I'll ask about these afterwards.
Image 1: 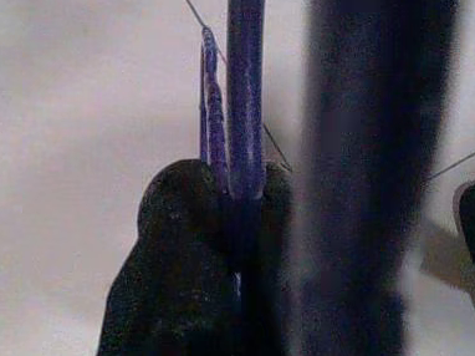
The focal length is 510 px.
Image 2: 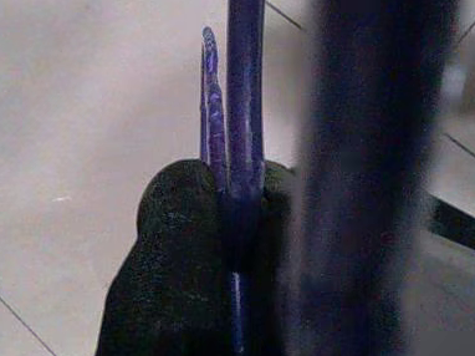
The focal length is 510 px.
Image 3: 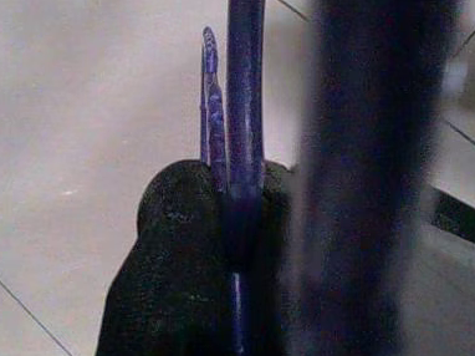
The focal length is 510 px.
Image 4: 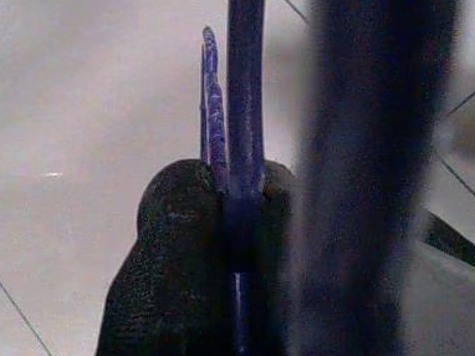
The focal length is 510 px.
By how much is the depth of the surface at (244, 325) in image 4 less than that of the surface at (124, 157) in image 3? 60.9 cm
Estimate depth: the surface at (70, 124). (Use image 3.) 69.3 cm
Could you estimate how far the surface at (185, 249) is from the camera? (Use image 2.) 6.6 cm
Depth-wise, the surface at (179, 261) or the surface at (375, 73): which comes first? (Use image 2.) The surface at (179, 261)
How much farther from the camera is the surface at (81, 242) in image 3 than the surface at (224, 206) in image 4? 62.7 cm
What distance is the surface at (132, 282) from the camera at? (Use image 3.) 6.2 cm
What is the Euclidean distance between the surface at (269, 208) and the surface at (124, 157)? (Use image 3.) 61.9 cm
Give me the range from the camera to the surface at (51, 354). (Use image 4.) 70.3 cm
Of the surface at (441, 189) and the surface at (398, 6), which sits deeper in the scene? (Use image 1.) The surface at (441, 189)
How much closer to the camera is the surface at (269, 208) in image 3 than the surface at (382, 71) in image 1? 2.3 cm
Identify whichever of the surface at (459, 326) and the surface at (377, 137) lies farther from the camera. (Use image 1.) The surface at (459, 326)
